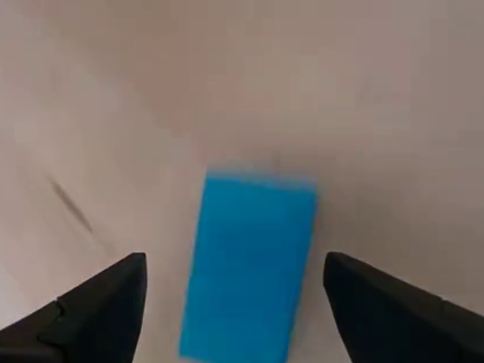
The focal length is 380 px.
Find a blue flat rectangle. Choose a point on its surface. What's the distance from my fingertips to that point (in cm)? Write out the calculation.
Where the fingertips would meet: pixel (242, 267), depth ≈ 10.9 cm
Blue flat rectangle: pixel (248, 278), depth ≈ 11.8 cm
Forward = object depth - fingertip depth = 11.8 - 10.9 = 0.9 cm
Right of the fingertips ≈ 0.3 cm
Down from the fingertips ≈ 0.5 cm
Distance = √(forward² + right² + down²) = √(0.9² + 0.3² + 0.5²) = 1.1 cm
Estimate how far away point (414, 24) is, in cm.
11.8
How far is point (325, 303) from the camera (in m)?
0.129
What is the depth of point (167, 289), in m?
0.147
